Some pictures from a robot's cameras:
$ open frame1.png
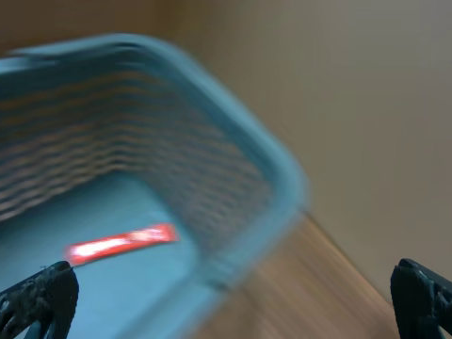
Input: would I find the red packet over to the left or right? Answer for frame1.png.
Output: left
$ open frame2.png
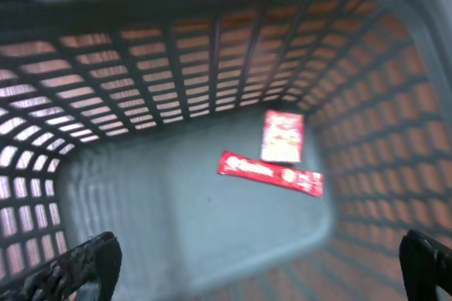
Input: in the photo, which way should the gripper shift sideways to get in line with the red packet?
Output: right
